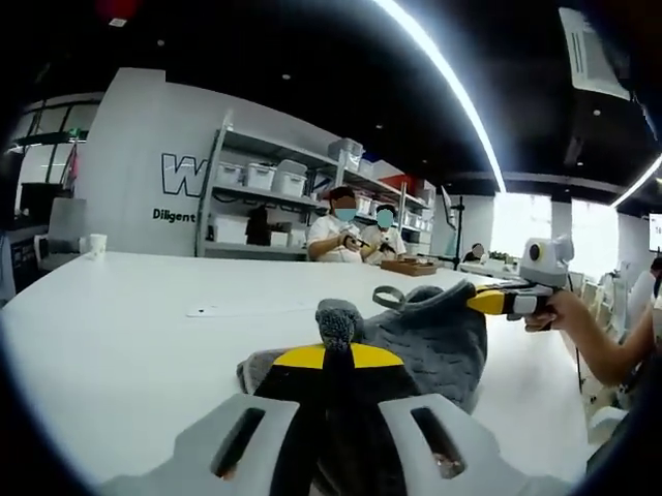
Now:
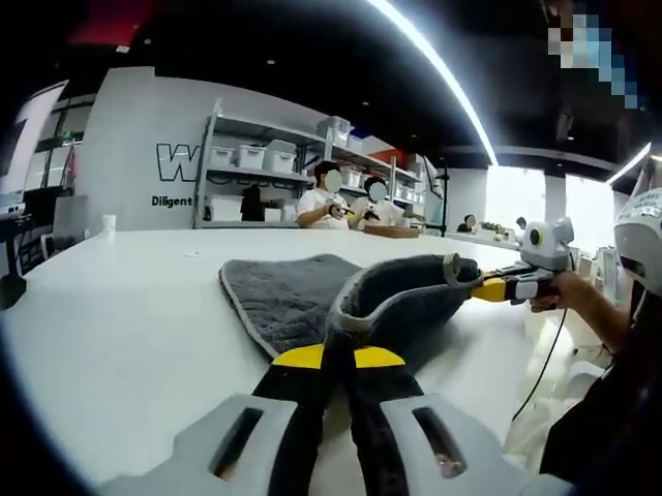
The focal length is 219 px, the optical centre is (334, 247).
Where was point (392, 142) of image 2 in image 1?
[402, 166]
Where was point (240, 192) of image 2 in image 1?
[246, 213]
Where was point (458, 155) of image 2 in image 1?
[467, 181]
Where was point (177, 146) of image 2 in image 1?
[183, 158]
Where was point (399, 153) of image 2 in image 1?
[408, 179]
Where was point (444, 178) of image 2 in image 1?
[459, 208]
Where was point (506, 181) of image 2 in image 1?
[513, 208]
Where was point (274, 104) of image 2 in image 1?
[286, 122]
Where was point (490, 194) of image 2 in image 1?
[497, 222]
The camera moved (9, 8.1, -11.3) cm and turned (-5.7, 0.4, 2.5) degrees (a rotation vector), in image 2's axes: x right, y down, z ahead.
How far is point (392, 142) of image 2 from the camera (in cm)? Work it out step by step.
In image 1: (402, 166)
Lens distortion: too large to triangulate
Depth by eye ≈ 468.9 cm
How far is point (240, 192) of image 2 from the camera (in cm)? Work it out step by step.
In image 1: (246, 213)
Lens distortion: too large to triangulate
Depth by eye ≈ 298.6 cm
